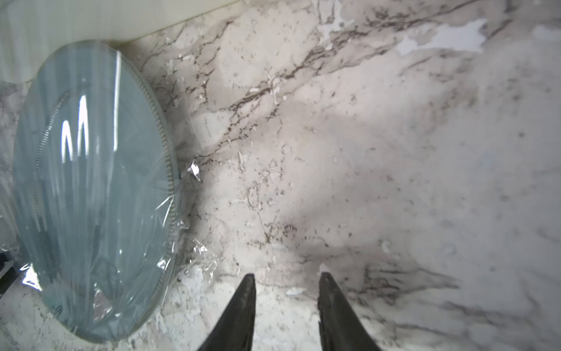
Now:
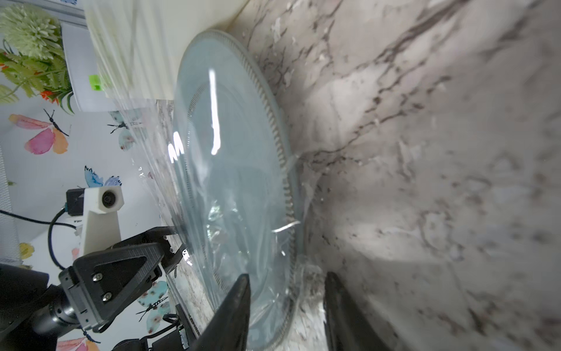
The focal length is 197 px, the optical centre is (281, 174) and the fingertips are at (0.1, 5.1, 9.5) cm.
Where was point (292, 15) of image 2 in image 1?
[182, 63]
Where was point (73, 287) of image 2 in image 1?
out of view
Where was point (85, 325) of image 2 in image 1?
out of view
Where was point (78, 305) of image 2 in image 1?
out of view
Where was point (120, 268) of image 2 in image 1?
out of view
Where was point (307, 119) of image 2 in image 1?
[189, 133]
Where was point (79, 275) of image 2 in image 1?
out of view
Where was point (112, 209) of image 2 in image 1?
out of view
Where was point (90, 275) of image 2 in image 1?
out of view
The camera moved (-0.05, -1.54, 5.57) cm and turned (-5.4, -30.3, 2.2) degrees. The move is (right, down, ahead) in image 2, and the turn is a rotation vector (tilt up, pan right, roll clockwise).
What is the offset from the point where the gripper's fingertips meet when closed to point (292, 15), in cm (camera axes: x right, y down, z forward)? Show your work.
Match in image 1: (182, 63)
Lens distortion: small
Without the rotation = (182, 63) rotated by (5.4, 30.3, -2.2) degrees = (287, 53)
Disparity in y = 53 - 15 = 38 px
Pixels from centre = 53 - 174 = -121 px
Depth = (focal length * move down - pixels from centre * move ahead) / disparity = (197 * (-1.54) - (-121) * 5.57) / 38 = (-303.38 - (-673.97)) / 38 = 370.59 / 38 = 9.8 cm
Right of the camera: about 0.5 cm
Down from the camera: about -7.4 cm
From the fingertips = (right, down, depth) - fingertips = (0.5, -7.4, 9.8) - (0.1, 5.1, 9.5) = (0.4, -12.5, 0.3) cm
If I closed now, would that point be between the fingertips? no
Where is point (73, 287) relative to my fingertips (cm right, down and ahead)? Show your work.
Match in image 1: out of view, so can't triangulate
Depth: about 18.9 cm
Right of the camera: about -20.1 cm
Down from the camera: about 10.1 cm
From the fingertips = (right, down, depth) - fingertips = (-20.1, 10.1, 18.9) - (0.1, 5.1, 9.5) = (-20.2, 5.0, 9.4) cm
If I closed now, would that point be between the fingertips? no
